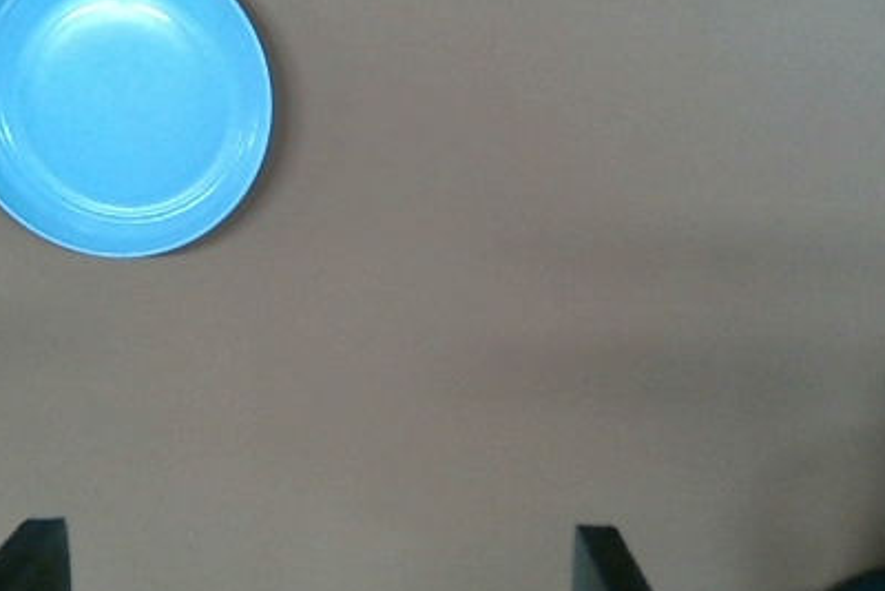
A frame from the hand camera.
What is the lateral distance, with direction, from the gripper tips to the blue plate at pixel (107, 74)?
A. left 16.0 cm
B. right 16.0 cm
A
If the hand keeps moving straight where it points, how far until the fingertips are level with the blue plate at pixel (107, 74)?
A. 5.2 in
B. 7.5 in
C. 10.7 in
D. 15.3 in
D
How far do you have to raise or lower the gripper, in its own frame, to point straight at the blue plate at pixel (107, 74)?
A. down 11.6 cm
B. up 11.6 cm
B
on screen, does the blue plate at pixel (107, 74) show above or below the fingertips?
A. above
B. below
A
